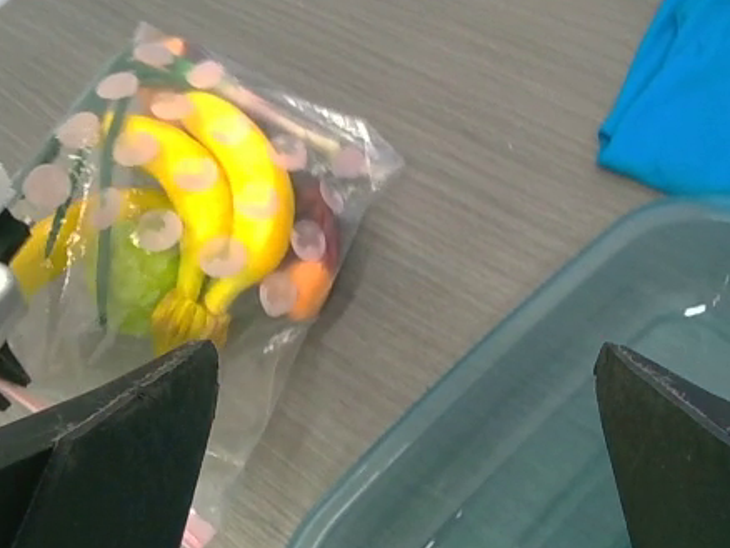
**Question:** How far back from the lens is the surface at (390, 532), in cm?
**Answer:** Around 37.3 centimetres.

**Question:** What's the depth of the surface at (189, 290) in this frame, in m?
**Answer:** Around 0.370 metres.

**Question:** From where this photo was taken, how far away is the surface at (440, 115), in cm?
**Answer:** Around 50.8 centimetres.

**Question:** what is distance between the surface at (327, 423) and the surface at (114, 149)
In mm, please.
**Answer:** Around 204 millimetres.

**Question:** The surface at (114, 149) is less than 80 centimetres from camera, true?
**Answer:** Yep.

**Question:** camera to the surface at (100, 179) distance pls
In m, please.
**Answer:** Around 0.365 metres.

